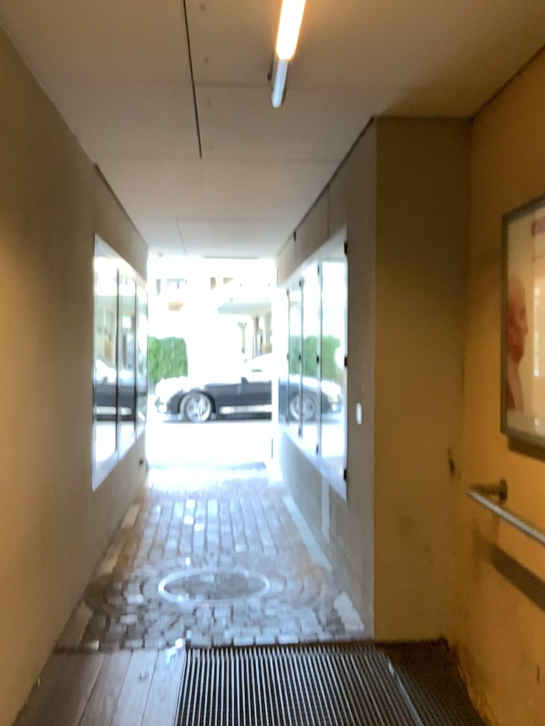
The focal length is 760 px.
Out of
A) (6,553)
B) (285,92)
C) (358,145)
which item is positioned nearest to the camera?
(6,553)

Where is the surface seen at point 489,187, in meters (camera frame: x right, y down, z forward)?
(1.01, -0.81, 3.45)

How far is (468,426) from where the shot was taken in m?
3.63

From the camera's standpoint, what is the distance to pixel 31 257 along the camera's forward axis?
308 cm

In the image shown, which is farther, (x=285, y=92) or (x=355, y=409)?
(x=355, y=409)

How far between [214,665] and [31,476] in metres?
1.20

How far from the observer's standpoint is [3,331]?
2.68m

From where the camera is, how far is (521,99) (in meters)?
3.04

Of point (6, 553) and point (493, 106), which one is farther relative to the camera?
point (493, 106)

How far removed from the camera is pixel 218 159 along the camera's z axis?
4.37 m

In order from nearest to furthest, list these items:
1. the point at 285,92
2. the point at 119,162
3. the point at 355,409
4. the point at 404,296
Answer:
the point at 285,92
the point at 404,296
the point at 355,409
the point at 119,162

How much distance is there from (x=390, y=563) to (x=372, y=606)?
0.24 meters

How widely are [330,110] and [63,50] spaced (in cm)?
123

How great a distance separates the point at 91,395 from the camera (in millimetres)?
4661

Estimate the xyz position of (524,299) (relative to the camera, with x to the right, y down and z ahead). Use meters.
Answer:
(0.97, -0.24, 2.86)

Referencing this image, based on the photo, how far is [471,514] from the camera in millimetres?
3466

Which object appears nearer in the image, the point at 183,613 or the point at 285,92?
the point at 285,92

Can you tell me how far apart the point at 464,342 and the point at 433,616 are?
1.37m

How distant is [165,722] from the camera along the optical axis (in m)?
2.96

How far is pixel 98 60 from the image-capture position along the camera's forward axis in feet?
9.67

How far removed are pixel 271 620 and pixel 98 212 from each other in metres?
2.72

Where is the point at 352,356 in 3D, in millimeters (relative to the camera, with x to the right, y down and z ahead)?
(450, -38, 4263)

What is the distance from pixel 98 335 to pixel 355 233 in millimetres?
1812
